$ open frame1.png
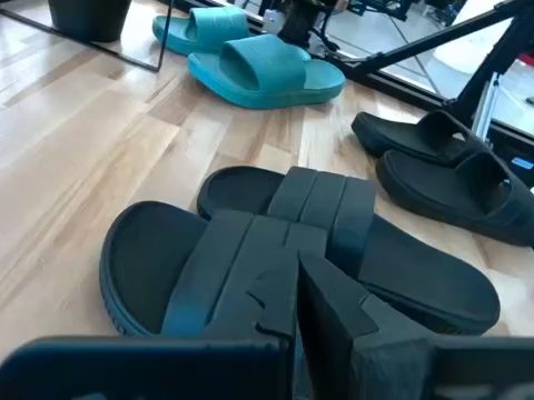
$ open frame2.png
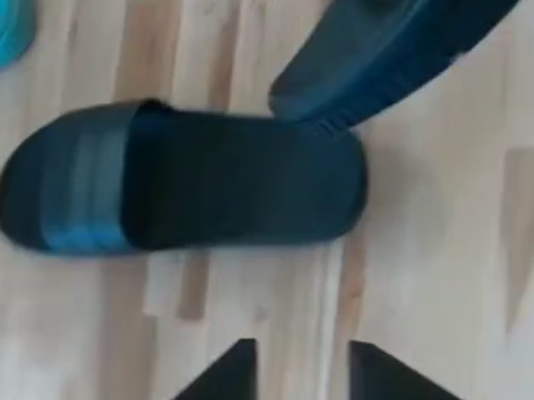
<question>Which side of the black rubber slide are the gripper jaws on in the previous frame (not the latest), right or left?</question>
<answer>Left.</answer>
